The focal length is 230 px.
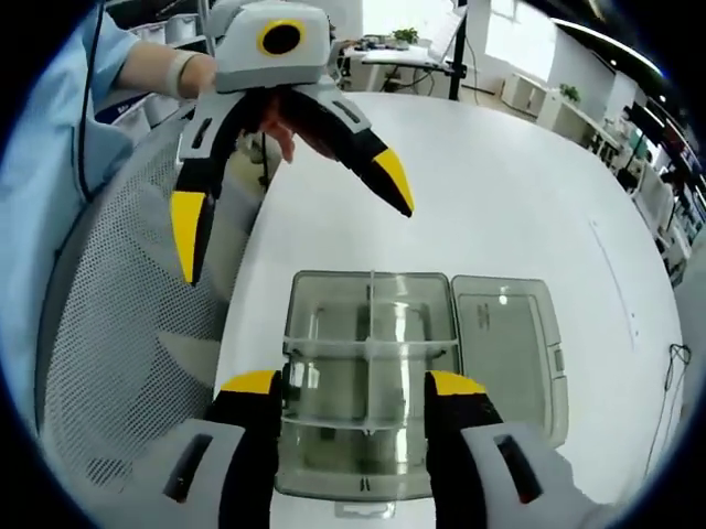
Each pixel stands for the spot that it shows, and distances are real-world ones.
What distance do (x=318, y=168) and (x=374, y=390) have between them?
11.57 inches

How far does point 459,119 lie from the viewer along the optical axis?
16.96 inches

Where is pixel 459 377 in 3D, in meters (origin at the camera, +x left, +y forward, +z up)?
(-0.048, 0.090, -0.049)

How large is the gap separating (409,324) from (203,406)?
0.760 ft

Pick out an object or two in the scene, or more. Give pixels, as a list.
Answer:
- mesh chair (134, 332)

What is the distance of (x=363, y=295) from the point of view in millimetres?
187

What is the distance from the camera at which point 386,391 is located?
6.45 inches

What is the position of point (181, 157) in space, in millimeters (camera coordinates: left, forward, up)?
(99, 95, 65)

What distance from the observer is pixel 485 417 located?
0.062 meters

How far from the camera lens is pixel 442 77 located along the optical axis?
1.526m

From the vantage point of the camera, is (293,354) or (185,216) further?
(293,354)

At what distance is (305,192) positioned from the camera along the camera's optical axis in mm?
287

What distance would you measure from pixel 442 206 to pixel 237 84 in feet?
0.828

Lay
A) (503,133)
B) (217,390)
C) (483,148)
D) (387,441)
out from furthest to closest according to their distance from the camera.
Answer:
(503,133)
(483,148)
(217,390)
(387,441)

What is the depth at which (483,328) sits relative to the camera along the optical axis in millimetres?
160

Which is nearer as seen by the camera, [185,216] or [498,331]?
[185,216]

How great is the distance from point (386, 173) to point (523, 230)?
230 millimetres

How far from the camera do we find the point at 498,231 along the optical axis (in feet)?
0.806
